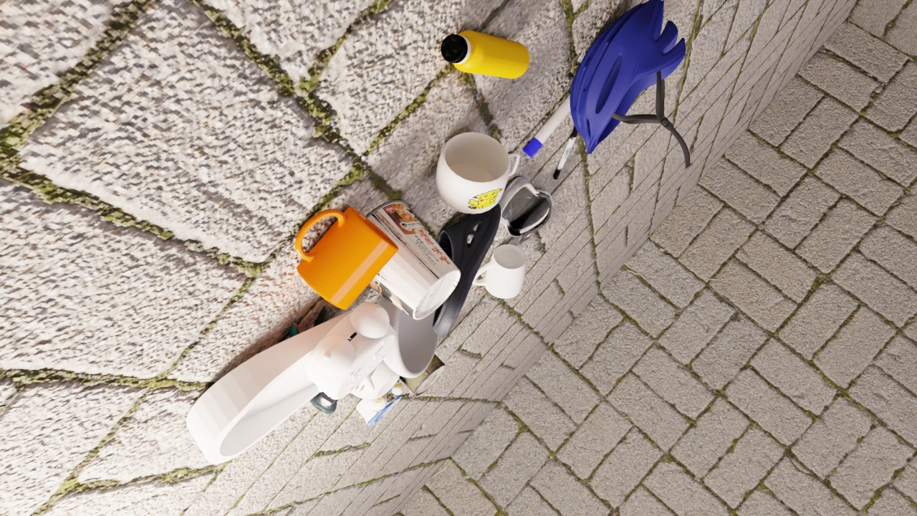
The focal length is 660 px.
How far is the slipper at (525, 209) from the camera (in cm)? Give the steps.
Edge pixels: (517, 176), (517, 242)
Real size parallel to the image plane ≈ 12.4 cm
Size in the image = 242 - 176 = 66 px
Distance = focal length * real size / size in the image = 660 * 12.4 / 66 = 124.0 cm
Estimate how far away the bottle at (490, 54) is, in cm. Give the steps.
Edge pixels: (441, 45), (529, 63)
Real size parallel to the image plane ≈ 10.1 cm
Size in the image = sqrt((529 - 441)^2 + (63 - 45)^2) = 90 px
Distance = focal length * real size / size in the image = 660 * 10.1 / 90 = 74.1 cm
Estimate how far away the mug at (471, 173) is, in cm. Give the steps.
Edge pixels: (491, 137), (452, 208)
Real size parallel to the image plane ≈ 10.8 cm
Size in the image = sqrt((491 - 452)^2 + (208 - 137)^2) = 81 px
Distance = focal length * real size / size in the image = 660 * 10.8 / 81 = 88.0 cm
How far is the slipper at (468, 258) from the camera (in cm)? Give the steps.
Edge pixels: (497, 205), (436, 334)
Real size parallel to the image plane ≈ 23.0 cm
Size in the image = sqrt((497 - 436)^2 + (334 - 205)^2) = 143 px
Distance = focal length * real size / size in the image = 660 * 23.0 / 143 = 106.2 cm
